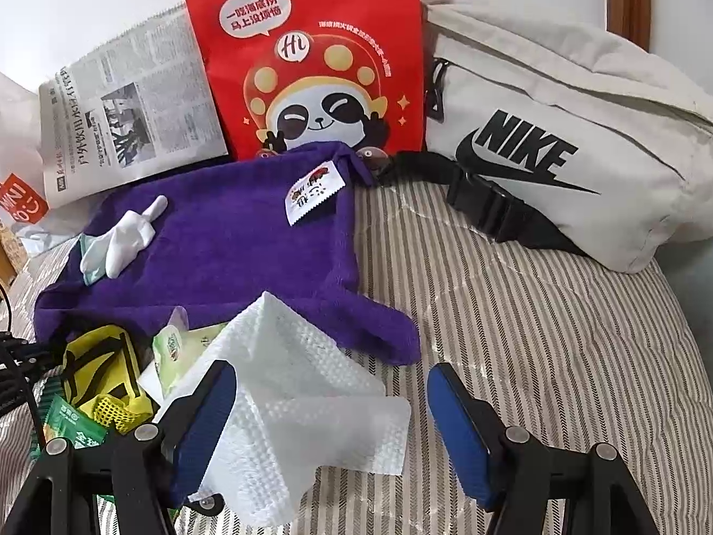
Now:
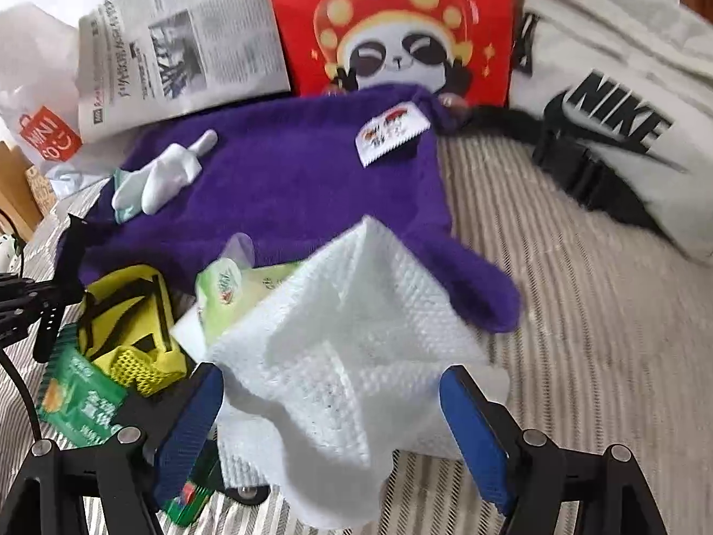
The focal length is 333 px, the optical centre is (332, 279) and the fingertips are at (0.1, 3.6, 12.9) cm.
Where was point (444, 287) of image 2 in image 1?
[342, 334]
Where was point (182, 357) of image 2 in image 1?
[148, 401]
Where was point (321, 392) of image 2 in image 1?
[237, 418]
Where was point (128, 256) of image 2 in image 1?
[97, 318]
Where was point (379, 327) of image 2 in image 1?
[283, 372]
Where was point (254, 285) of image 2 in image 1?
[194, 344]
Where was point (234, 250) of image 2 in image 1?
[176, 319]
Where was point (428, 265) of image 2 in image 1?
[329, 318]
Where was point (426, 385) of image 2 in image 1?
[324, 413]
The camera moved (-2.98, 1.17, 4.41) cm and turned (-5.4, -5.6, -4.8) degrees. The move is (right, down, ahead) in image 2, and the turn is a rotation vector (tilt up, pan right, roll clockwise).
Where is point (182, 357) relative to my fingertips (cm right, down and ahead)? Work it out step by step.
Same point in image 1: (148, 401)
Lens distortion: too large to triangulate
Depth ≈ 17.5 cm
Right of the camera ≈ -8.7 cm
Down from the camera ≈ 4.5 cm
Offset = (right, down, depth) - fingertips = (-8.7, 4.5, 17.5) - (0.1, 3.6, 12.9) = (-8.8, 0.9, 4.6) cm
Is that point where the fingertips would close? no
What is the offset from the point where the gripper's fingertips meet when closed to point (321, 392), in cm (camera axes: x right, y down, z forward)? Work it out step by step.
Same point in image 1: (237, 418)
Lens distortion: too large to triangulate
Depth ≈ 10.5 cm
Right of the camera = (x - centre x) * depth / focal length = (321 - 332) * 10.5 / 333 = -0.3 cm
Down from the camera = (y - centre y) * depth / focal length = (392 - 279) * 10.5 / 333 = 3.6 cm
Offset = (right, down, depth) - fingertips = (-0.3, 3.6, 10.5) - (0.1, 3.6, 12.9) = (-0.4, 0.0, -2.4) cm
Is that point where the fingertips would close? yes
